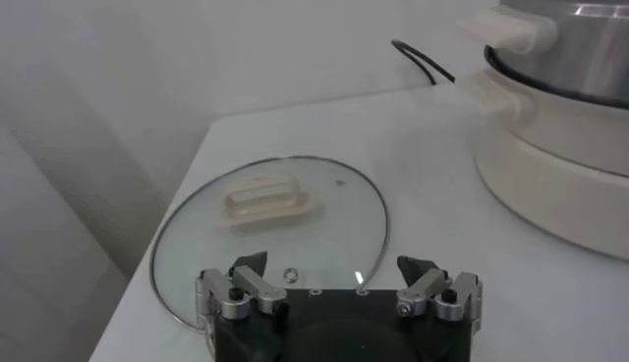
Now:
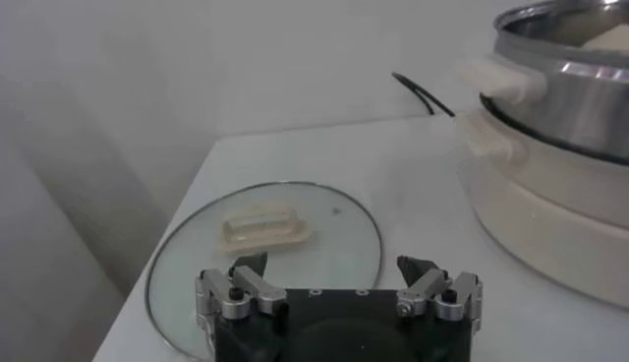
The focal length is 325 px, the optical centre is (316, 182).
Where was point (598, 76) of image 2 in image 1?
[614, 15]
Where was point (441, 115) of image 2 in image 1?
[444, 83]
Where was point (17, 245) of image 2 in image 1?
[20, 233]
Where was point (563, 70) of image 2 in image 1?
[576, 13]
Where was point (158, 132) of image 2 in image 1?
[154, 114]
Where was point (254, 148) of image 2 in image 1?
[252, 126]
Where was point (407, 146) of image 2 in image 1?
[409, 116]
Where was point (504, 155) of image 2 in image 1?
[512, 112]
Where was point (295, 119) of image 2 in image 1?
[293, 95]
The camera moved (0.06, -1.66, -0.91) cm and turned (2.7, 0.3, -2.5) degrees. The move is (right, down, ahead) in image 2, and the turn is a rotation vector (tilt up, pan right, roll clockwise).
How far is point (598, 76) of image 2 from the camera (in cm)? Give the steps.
Match in image 1: (614, 15)
Lens distortion: small
Without the rotation = (614, 15) rotated by (-2.7, -0.3, 2.5) degrees = (611, 47)
Shift in y = 47 − 76 = -29 px
Pixels from centre = 47 − 182 = -135 px
Depth = (focal length × move down − pixels from centre × move ahead) ÷ shift = (325 × (-1.66) − (-135) × (-0.91)) ÷ (-29) = (-539.5 − 122.85) ÷ (-29) = -662.35 ÷ (-29) = 22.8 cm
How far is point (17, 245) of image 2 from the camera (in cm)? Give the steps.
Match in image 1: (20, 233)
Lens distortion: small
Without the rotation = (20, 233) rotated by (-2.7, -0.3, 2.5) degrees = (12, 236)
Shift in y = 236 − 245 = -9 px, too small to triangulate
Depth by eye ≈ 52.2 cm
